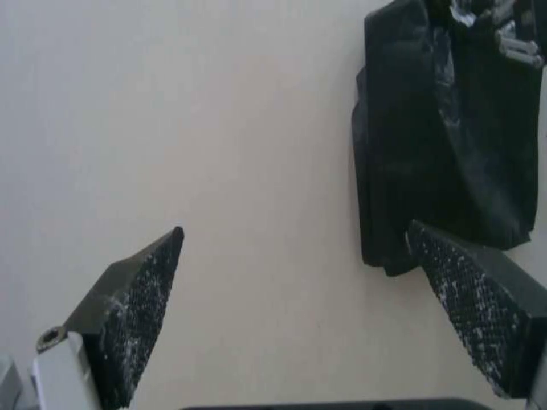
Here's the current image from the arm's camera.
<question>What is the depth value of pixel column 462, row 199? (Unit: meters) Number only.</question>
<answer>0.409</answer>
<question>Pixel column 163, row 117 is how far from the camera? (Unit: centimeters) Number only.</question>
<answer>48.1</answer>
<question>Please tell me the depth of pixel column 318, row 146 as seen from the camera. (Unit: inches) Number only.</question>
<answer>19.1</answer>
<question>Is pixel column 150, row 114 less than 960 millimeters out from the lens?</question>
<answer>Yes.</answer>
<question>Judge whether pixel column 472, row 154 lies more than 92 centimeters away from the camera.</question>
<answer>No.</answer>
